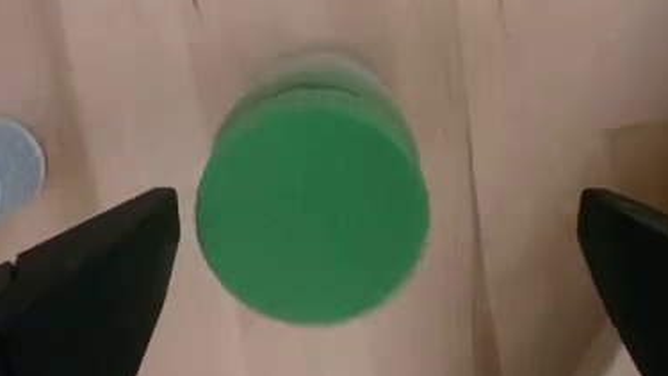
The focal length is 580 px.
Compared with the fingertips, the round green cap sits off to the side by 1.4 cm left.
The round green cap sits 10.2 cm from the camera.
